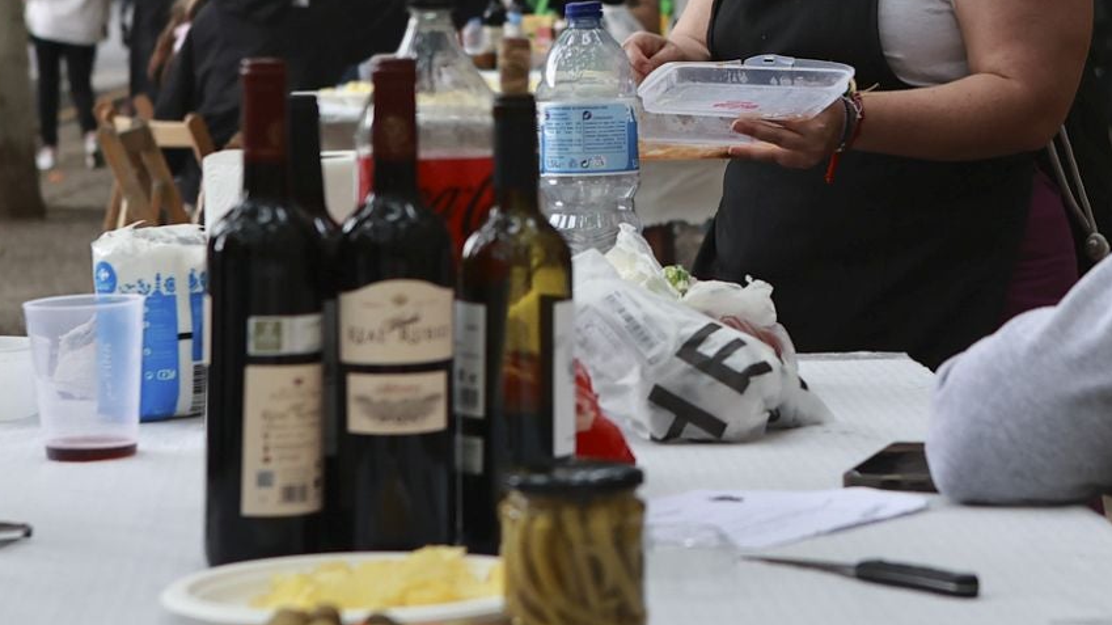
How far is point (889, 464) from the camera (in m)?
3.17
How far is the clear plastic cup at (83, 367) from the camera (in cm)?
338.1
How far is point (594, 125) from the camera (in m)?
4.18
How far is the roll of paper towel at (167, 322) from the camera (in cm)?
368.9
